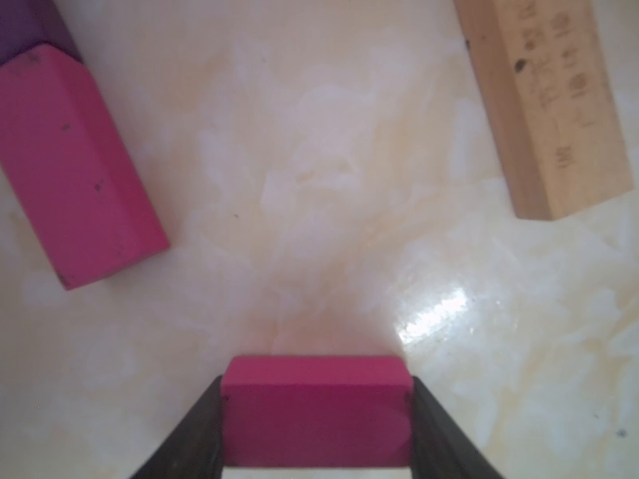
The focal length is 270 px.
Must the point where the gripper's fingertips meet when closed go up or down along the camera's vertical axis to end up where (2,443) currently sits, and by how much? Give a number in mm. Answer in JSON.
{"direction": "down", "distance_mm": 24}

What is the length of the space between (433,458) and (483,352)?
0.04 m

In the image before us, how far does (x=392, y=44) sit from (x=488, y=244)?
70 millimetres

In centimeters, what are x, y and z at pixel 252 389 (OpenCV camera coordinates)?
(-2.1, 4.3, 8.3)

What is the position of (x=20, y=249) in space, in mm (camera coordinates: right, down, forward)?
(-106, 3, 94)

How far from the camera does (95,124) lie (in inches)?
3.17

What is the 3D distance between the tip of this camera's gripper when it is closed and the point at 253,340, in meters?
0.03

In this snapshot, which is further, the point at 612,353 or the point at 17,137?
the point at 612,353

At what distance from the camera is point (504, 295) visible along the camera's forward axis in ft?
0.31

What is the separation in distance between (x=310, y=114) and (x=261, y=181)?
1.04 inches

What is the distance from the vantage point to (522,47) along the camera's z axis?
0.07m

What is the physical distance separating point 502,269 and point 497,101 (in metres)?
0.05

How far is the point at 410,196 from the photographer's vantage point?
92 millimetres

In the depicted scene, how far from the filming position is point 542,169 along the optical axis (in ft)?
0.25

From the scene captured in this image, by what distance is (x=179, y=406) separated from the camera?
10.0 cm

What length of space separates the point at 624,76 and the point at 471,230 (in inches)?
2.59

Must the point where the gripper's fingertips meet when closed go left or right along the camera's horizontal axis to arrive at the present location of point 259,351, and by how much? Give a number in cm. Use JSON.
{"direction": "left", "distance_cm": 2.1}

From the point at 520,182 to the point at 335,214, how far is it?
5.9cm

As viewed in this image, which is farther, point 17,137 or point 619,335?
point 619,335

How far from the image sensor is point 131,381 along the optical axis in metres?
0.10

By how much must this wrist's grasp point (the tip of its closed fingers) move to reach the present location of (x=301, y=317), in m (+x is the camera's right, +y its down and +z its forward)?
(-0.006, -0.024, 0.001)

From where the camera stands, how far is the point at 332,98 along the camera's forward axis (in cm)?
8.8

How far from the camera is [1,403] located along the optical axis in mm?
100

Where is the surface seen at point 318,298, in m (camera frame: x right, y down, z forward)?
(-0.001, 0.020, 0.096)
